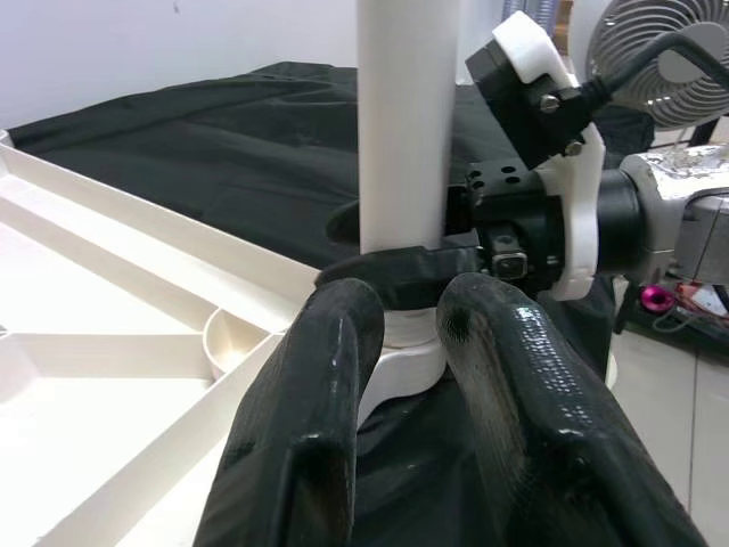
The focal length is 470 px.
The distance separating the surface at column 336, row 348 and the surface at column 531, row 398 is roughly 28 millimetres.
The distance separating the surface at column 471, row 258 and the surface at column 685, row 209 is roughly 88 millimetres.
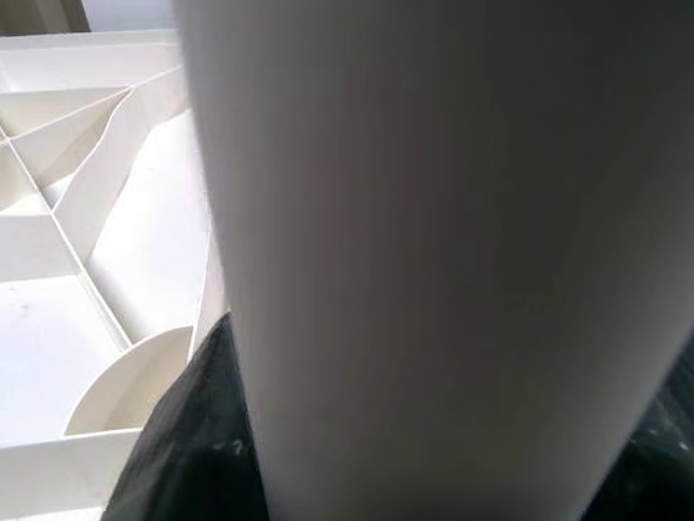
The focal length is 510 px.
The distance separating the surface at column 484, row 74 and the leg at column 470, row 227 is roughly 14 millimetres.
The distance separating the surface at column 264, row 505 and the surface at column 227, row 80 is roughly 51 millimetres.
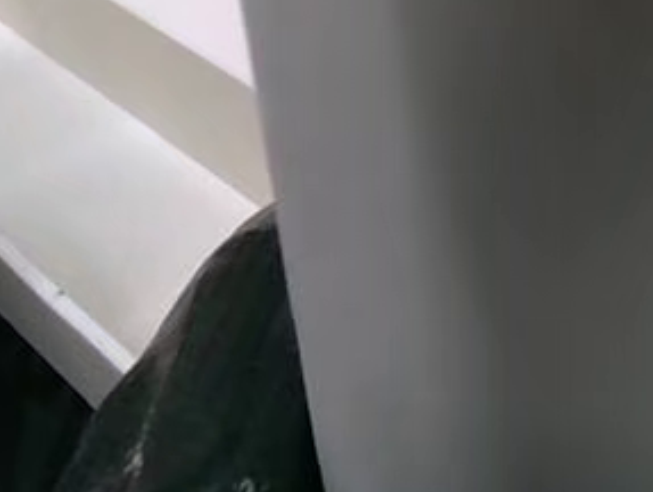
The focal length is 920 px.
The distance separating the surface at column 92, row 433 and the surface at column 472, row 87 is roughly 35 millimetres.
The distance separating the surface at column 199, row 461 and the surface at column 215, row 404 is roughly 4 millimetres.
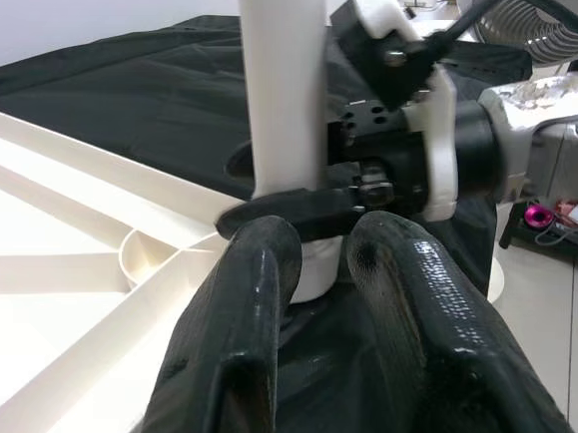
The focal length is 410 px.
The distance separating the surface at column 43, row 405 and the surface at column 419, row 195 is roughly 171 millimetres.
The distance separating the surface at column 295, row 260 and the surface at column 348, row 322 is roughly 154 millimetres.
